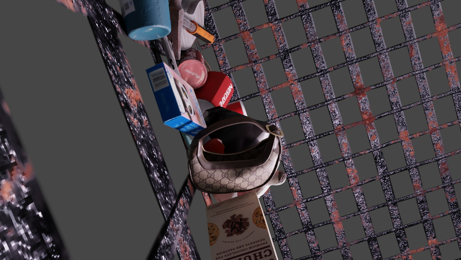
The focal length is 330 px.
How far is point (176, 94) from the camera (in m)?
0.524
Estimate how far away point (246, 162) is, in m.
0.521
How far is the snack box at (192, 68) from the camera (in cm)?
80.6
